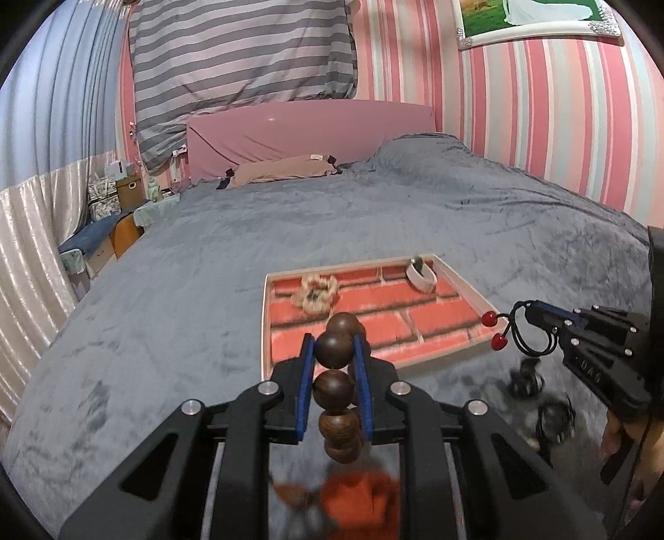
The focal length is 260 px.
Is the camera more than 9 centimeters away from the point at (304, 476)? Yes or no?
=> yes
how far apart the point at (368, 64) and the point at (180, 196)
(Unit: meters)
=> Estimated: 1.750 meters.
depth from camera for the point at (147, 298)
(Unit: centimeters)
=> Roughly 43.7 centimeters from the viewpoint.
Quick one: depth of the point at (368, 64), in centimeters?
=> The camera is 154.8 centimeters from the point at (368, 64).
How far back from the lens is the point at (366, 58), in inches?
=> About 59.8 inches from the camera.
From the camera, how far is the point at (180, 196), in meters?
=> Roughly 1.397 meters from the viewpoint.
